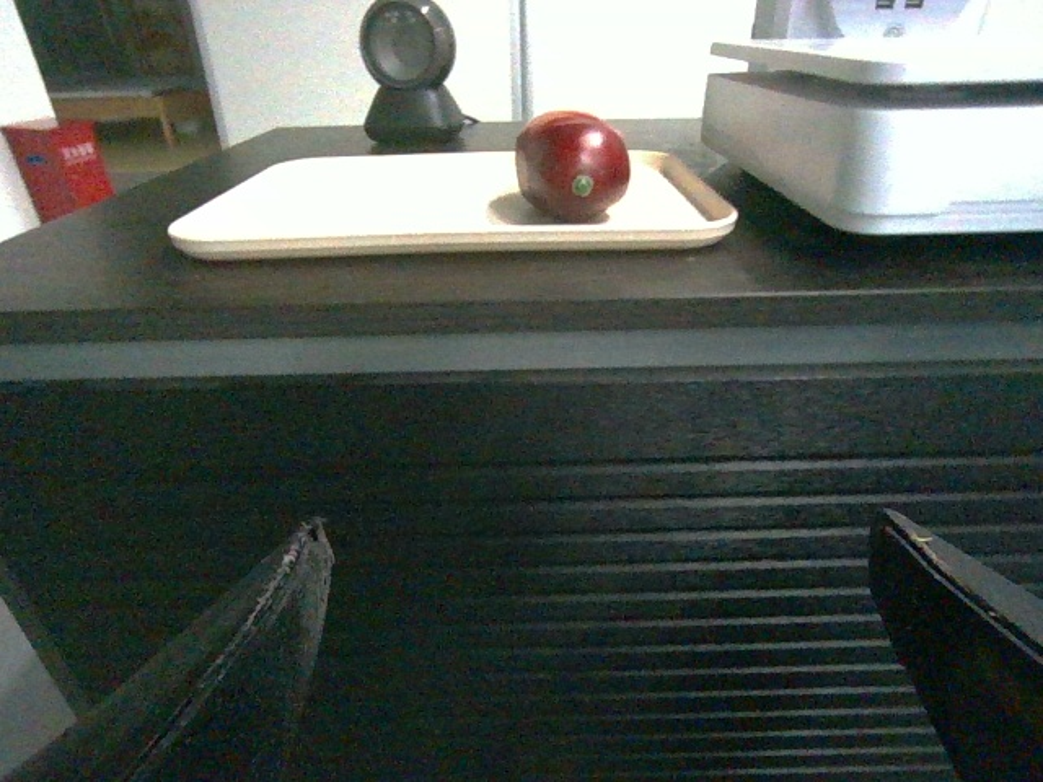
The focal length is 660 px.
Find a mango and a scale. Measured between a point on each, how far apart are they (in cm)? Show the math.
Mango: pixel (571, 163), depth: about 34.6 cm
Scale: pixel (880, 137), depth: about 28.1 cm
Difference in the image plane: about 13.1 cm
Depth difference = 34.6 - 28.1 = 6.5 cm
Straight-line distance = sqrt(difference in the image plane^2 + depth difference^2) = sqrt(13.1^2 + 6.5^2) = 14.6 cm
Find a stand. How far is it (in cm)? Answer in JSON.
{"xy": [411, 74], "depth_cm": 64.4}
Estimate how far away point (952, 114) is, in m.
0.275
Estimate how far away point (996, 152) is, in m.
0.281
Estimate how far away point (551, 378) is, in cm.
30.1
